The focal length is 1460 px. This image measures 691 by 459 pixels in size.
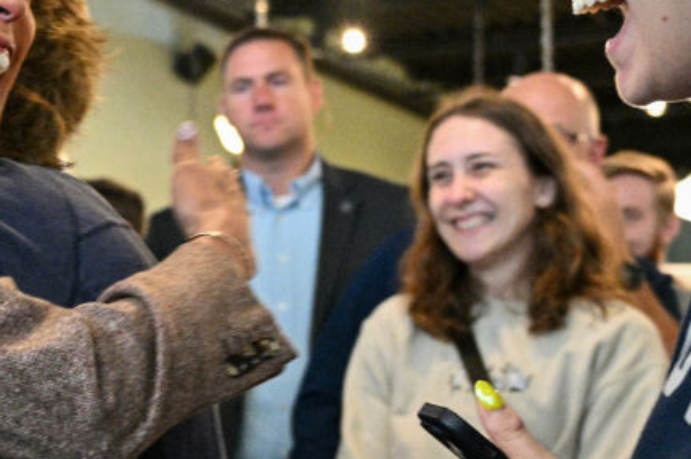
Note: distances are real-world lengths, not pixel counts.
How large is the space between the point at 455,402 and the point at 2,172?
1432 mm

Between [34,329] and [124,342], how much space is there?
7cm

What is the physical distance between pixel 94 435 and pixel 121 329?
0.09m

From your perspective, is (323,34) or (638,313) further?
(323,34)

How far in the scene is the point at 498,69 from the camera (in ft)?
48.7

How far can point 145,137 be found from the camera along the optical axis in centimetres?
1088

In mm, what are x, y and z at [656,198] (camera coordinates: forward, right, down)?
(4601, 955, -99)

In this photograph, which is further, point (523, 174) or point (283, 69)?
point (283, 69)

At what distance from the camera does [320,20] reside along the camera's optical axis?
12702 millimetres

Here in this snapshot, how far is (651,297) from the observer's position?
10.4 ft

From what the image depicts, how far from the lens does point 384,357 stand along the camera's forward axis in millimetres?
2767

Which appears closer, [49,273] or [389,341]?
[49,273]

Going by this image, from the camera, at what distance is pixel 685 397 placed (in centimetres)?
105

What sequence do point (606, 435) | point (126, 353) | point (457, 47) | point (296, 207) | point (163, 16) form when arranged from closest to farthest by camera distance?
point (126, 353) → point (606, 435) → point (296, 207) → point (163, 16) → point (457, 47)

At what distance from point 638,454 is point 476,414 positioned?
5.20ft

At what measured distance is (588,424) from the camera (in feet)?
8.31

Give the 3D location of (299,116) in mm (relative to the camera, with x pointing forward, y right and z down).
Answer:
(3768, -119, -293)

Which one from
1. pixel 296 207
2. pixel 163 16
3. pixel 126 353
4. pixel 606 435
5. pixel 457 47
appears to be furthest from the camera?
pixel 457 47

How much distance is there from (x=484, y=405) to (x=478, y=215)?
170 cm

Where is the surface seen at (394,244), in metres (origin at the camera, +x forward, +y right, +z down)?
(3.22, 0.11, 0.03)

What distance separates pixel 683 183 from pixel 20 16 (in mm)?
9447

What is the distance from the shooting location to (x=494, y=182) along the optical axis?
2.81 metres

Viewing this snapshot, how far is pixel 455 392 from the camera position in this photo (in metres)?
2.63
